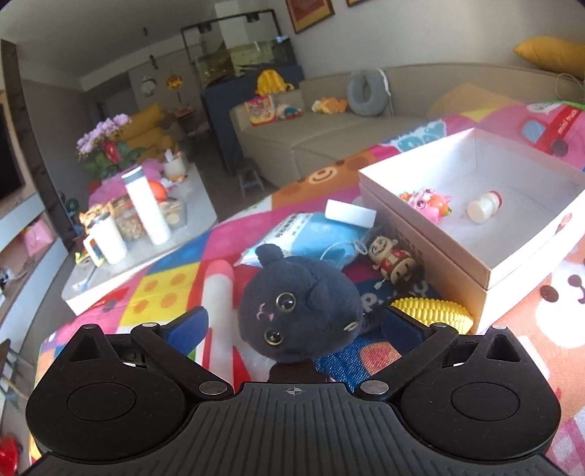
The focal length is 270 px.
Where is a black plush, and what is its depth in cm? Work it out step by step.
Position in the image: (301, 309)
Edge pixels: (291, 362), (326, 262)
Size in pixels = sqrt((326 - 291)^2 + (362 - 262)^2) = 106 px
Physical size ≈ 5.6 cm
Distance from the camera = focal length * physical size / size in pixels = 270 * 5.6 / 106 = 14.3 cm
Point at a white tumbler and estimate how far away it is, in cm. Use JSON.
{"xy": [143, 199], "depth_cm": 62.5}
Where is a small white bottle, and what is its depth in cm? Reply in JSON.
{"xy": [482, 209], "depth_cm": 22.7}
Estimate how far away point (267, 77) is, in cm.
206.6
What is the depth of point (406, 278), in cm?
20.9
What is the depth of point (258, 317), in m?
0.135
